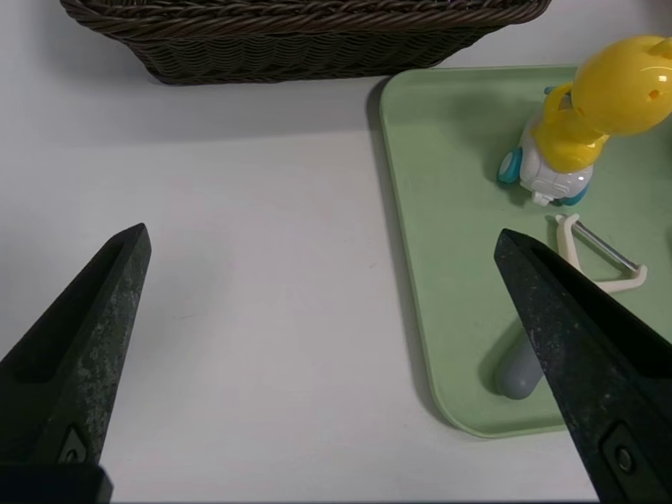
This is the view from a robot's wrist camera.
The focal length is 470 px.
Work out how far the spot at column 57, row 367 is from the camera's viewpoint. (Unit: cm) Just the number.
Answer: 7.1
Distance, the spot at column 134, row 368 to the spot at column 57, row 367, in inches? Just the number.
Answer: 9.0
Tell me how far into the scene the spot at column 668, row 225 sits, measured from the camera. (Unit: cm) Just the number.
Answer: 37.5
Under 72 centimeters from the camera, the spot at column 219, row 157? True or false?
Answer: true
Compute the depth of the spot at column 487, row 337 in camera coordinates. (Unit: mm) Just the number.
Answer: 322
